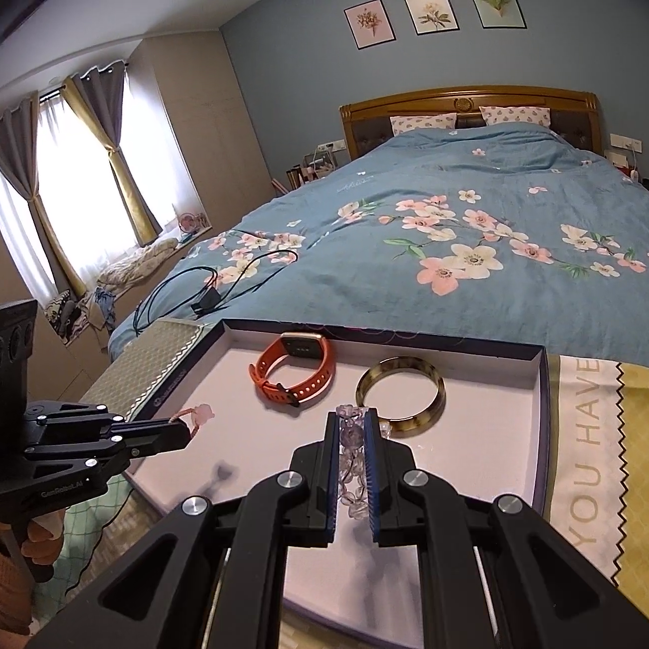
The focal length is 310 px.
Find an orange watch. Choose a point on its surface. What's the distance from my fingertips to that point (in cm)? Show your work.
Where the fingertips would meet: at (351, 430), depth ≈ 12.9 cm
Orange watch: at (293, 343), depth ≈ 26.1 cm
Forward = object depth − fingertip depth = 26.1 − 12.9 = 13.2 cm
Right of the fingertips ≈ -4.9 cm
Down from the fingertips ≈ -3.8 cm
Straight-line distance = √(forward² + right² + down²) = √(13.2² + (-4.9)² + (-3.8)²) = 14.6 cm
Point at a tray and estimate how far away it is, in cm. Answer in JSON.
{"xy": [490, 440], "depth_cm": 16.9}
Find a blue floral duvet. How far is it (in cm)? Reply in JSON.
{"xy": [498, 233], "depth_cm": 52.1}
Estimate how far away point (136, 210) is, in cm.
182.4
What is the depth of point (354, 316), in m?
0.439
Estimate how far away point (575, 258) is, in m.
0.435
